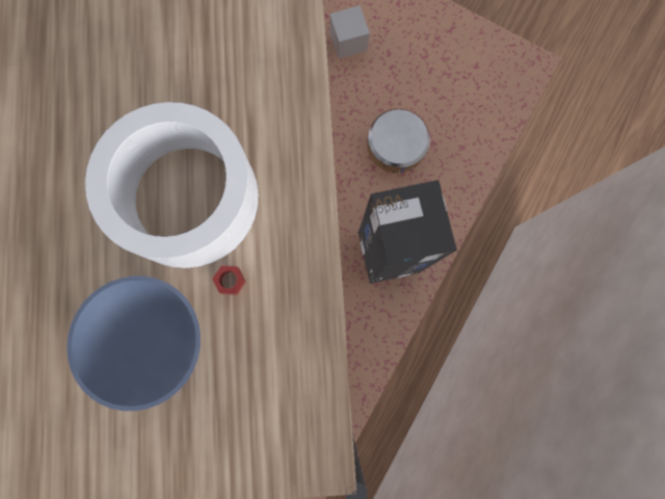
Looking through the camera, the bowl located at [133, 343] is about 34.3 cm away.
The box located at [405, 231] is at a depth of 48.5 cm.
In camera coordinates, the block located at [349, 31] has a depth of 69.2 cm.
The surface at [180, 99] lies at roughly 37.6 cm from the camera.
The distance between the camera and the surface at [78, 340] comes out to 32.5 cm.
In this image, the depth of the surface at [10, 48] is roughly 38.1 cm.
